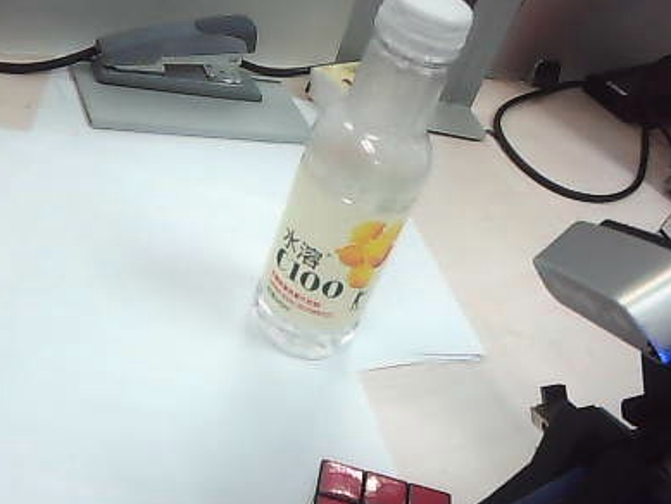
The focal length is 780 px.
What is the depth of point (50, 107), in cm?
55.1
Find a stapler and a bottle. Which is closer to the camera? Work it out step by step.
Stapler: at (188, 57), depth ~ 60.7 cm
Bottle: at (364, 164), depth ~ 37.3 cm
Depths: 37.3 < 60.7
Answer: bottle
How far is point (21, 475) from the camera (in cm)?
34.4
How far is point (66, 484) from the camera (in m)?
0.347
